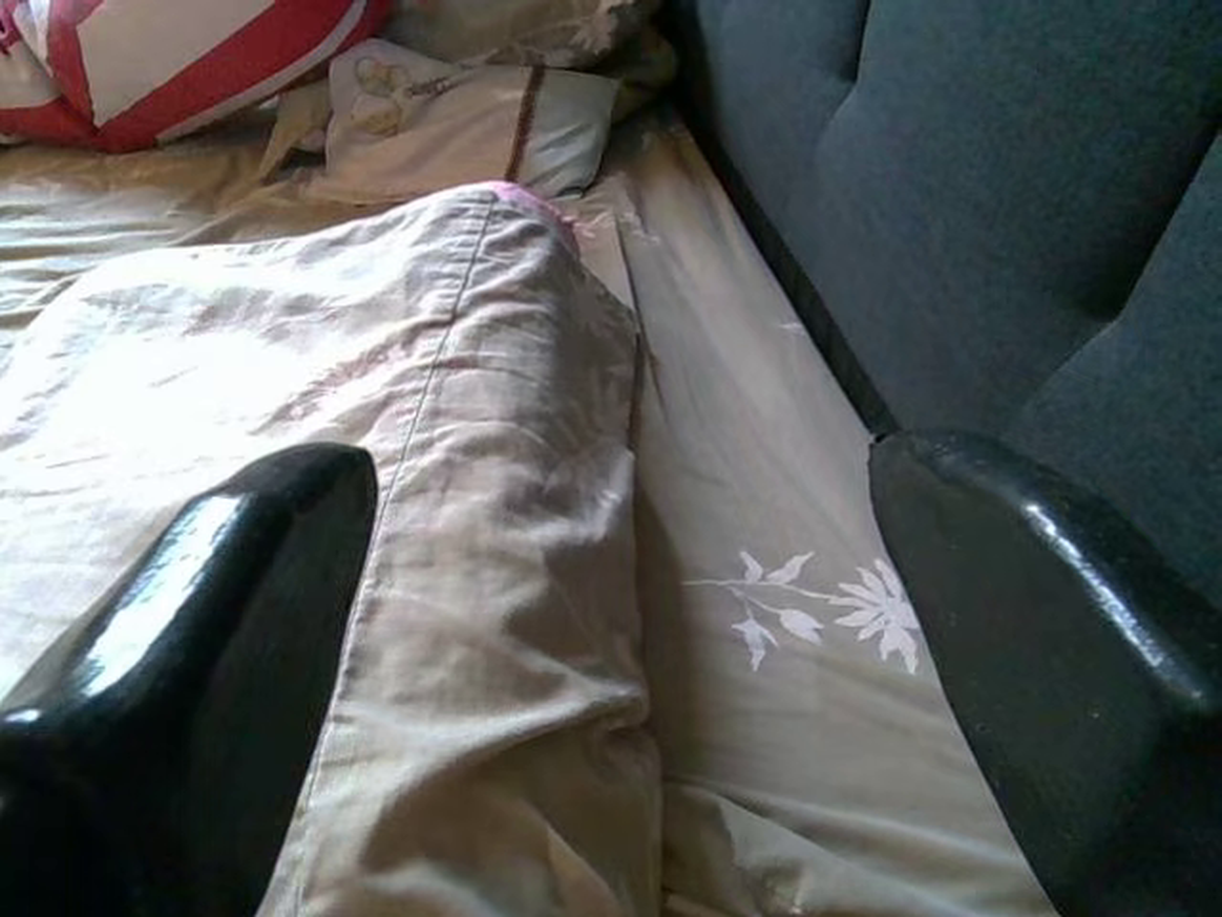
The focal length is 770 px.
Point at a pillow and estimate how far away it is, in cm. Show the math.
Position in the image: (422, 125)
Endpoints: (333, 117), (601, 160)
Span in pixels = √((601 - 333)² + (160 - 117)²) = 271 px
True span ≈ 27.5 cm
Depth = focal length × true span / span in pixels = 770 × 27.5 / 271 = 78.1 cm
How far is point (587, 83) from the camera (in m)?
0.789
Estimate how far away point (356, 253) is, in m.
0.481
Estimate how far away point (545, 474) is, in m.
0.343
